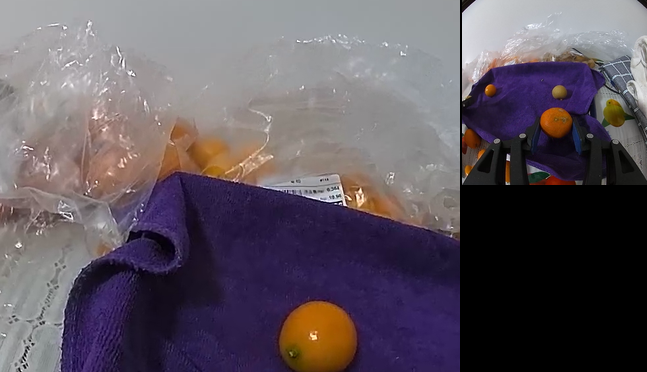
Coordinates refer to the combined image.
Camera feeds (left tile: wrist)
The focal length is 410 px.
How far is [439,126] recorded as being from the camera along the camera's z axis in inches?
11.65

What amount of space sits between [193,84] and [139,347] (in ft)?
0.694

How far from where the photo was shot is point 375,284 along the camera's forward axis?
230 mm

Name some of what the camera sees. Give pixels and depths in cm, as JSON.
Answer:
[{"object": "kumquat", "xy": [317, 340], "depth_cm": 15.2}, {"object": "purple towel", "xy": [418, 271], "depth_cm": 24.0}]

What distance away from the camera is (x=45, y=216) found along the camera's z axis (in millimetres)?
221

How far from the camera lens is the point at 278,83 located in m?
0.286

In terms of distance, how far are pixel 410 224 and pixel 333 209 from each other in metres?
0.057

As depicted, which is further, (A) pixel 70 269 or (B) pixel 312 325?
(A) pixel 70 269

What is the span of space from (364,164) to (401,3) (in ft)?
0.502

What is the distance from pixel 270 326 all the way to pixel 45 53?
0.213 metres

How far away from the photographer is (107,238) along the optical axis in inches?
7.39

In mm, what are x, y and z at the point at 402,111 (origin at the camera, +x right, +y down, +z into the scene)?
(131, -65, 297)

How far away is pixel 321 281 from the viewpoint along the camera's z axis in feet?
0.731

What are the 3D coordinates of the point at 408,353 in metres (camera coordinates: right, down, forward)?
(0.094, 0.083, 0.184)

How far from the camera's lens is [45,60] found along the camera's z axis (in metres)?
0.230

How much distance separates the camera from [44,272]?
195 millimetres

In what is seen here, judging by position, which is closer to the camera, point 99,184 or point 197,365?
point 197,365

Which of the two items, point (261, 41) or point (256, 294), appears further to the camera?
point (261, 41)
